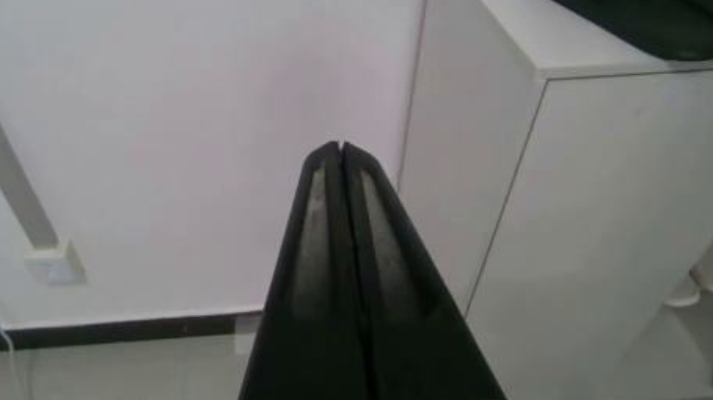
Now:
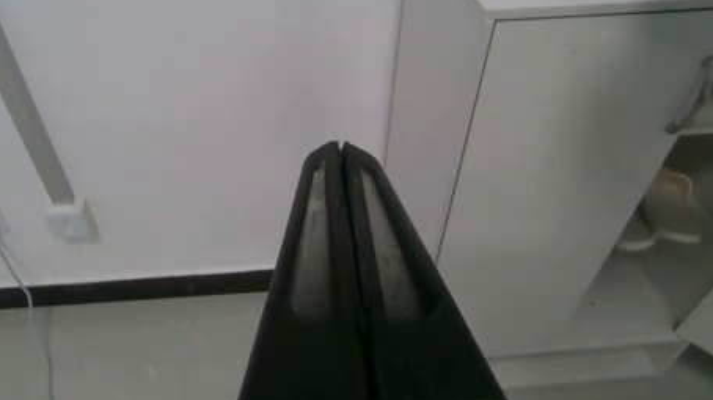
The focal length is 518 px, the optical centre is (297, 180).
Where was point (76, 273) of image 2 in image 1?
[61, 316]
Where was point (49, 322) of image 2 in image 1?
[33, 365]
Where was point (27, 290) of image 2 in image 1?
[6, 334]
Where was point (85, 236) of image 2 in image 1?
[70, 279]
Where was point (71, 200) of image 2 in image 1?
[54, 244]
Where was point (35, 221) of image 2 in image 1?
[15, 265]
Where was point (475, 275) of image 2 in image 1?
[502, 342]
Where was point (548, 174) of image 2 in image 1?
[594, 242]
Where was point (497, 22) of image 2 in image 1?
[549, 81]
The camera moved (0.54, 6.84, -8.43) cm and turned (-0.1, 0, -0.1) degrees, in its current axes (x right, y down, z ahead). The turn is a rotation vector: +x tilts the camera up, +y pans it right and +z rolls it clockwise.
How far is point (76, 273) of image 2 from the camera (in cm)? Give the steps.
Match in image 1: (61, 316)
Lens distortion: small
Without the rotation = (61, 316) rotated by (0.1, 0, 0.1) degrees = (61, 315)
Disparity in y = 315 - 273 = 42 px
Pixels from centre = 315 - 180 = 135 px
Depth = (focal length * move down - pixels from centre * move ahead) / disparity = (518 * 6.84 - 135 * (-8.43)) / 42 = (3543.12 - (-1138.05)) / 42 = 4681.17 / 42 = 111.5 cm
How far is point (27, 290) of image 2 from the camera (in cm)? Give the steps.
Match in image 1: (6, 334)
Lens distortion: small
Without the rotation = (6, 334) rotated by (0.1, 0, 0.1) degrees = (6, 333)
Disparity in y = 333 - 290 = 43 px
Pixels from centre = 333 - 180 = 153 px
Depth = (focal length * move down - pixels from centre * move ahead) / disparity = (518 * 6.84 - 153 * (-8.43)) / 43 = (3543.12 - (-1289.79)) / 43 = 4832.91 / 43 = 112.4 cm
